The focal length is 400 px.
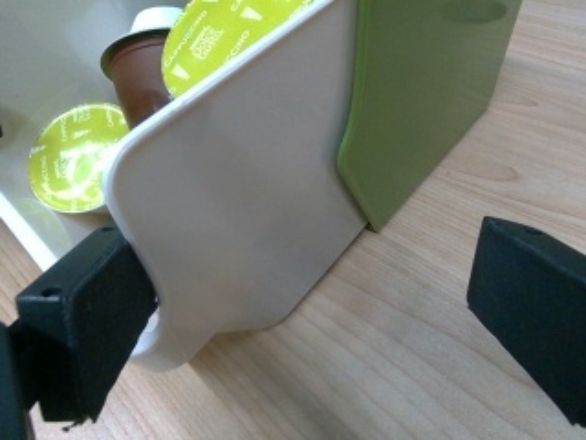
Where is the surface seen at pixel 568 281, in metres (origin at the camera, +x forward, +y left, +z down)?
(0.071, -0.048, 0.011)

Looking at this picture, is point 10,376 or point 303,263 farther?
point 303,263

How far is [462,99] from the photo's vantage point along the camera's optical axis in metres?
0.19

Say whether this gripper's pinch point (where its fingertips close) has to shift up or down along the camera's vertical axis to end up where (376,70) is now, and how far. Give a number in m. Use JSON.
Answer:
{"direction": "up", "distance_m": 0.050}

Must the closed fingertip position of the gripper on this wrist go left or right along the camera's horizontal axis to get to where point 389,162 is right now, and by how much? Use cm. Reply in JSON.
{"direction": "right", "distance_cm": 3.4}

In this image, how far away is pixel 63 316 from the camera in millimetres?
58

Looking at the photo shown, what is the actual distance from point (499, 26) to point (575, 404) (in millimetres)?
175

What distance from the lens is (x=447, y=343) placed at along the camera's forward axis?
0.15m

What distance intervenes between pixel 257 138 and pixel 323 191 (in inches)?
1.93

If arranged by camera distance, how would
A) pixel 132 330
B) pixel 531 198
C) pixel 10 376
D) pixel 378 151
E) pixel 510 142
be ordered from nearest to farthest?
pixel 10 376 → pixel 132 330 → pixel 378 151 → pixel 531 198 → pixel 510 142

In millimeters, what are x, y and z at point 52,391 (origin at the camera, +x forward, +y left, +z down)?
(62, 39, 28)

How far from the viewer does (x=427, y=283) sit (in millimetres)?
171

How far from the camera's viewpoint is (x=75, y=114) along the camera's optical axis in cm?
17.9

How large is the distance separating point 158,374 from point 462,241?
0.14 meters

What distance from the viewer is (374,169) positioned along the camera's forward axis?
5.90 inches

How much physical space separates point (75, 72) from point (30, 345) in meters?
0.16

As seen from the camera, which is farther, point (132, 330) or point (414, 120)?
point (414, 120)

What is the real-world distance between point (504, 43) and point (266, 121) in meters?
0.18

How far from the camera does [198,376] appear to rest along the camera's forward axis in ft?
0.51

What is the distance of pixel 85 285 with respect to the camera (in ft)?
0.20

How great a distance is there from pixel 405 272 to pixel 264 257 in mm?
84

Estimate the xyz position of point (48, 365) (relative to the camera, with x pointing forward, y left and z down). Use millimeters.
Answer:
(61, 39, 23)

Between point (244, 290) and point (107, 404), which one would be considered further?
point (107, 404)

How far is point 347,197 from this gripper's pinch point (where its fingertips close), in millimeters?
46

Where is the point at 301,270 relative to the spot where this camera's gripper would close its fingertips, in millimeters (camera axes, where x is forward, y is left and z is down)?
(39, 0, 13)

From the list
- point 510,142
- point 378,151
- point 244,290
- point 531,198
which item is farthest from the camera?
point 510,142

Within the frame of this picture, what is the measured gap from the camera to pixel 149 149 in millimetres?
65
